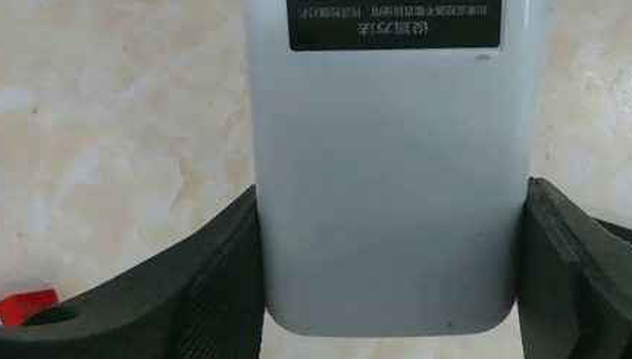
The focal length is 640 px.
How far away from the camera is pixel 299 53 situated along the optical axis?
0.358 feet

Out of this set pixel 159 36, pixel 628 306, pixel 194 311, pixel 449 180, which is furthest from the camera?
pixel 159 36

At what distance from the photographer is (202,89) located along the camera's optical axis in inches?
13.31

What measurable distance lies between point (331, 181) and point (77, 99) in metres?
0.27

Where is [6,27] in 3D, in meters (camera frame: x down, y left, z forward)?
(-0.083, 0.166, 0.361)

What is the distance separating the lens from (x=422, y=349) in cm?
30.8

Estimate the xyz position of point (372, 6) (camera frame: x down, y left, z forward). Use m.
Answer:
(-0.029, -0.009, 0.104)

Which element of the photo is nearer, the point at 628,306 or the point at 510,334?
the point at 628,306

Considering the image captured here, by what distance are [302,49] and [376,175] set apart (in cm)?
2.8

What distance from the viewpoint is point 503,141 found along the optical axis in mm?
113

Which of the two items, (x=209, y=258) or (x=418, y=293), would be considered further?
(x=418, y=293)

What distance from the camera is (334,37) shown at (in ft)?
0.35

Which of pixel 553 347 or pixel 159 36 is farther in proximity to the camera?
pixel 159 36

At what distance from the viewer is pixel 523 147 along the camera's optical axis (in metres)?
0.12

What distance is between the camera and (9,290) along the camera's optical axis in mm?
348

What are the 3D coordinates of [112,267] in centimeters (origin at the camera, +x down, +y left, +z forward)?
(4.2, 10.0, 33.9)

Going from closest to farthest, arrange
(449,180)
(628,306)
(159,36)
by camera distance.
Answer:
(628,306), (449,180), (159,36)

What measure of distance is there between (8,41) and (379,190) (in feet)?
1.01

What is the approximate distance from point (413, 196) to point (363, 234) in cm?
1.3

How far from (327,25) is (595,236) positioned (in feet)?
0.19

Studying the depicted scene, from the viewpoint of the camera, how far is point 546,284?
0.351 feet

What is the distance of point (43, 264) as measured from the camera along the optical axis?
0.35 meters
